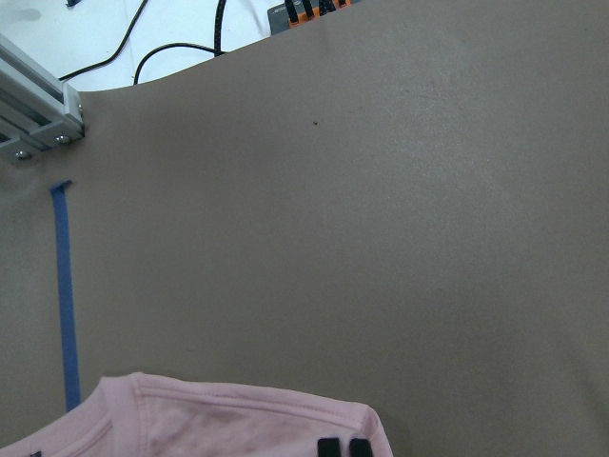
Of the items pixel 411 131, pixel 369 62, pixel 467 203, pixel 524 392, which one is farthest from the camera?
pixel 369 62

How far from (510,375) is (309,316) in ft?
0.348

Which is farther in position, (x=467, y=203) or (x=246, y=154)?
(x=246, y=154)

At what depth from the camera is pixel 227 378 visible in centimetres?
24.6

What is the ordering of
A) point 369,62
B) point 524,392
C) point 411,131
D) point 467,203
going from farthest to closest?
point 369,62, point 411,131, point 467,203, point 524,392

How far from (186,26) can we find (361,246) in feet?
1.143

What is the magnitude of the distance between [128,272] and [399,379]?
17.6cm

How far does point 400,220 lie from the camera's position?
252 mm

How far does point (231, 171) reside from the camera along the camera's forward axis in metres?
0.285

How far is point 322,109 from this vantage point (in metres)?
0.284

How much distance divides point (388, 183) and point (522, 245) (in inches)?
3.14

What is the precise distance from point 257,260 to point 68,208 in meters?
0.145

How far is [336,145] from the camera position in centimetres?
27.4

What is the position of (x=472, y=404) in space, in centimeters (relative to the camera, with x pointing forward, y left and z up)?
(21.7, -8.2, -8.7)

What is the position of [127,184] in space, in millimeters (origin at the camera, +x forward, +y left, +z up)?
(299, 121, 29)

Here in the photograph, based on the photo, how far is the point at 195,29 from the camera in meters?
0.462

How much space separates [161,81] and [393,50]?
0.541ft

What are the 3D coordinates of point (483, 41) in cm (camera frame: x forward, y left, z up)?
(27.3, -11.1, 11.5)

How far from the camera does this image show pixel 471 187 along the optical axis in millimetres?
249

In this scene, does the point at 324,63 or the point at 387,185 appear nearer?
the point at 387,185

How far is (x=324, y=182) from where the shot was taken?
0.882ft

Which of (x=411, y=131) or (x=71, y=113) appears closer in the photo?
(x=411, y=131)

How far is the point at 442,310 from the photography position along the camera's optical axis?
233 mm
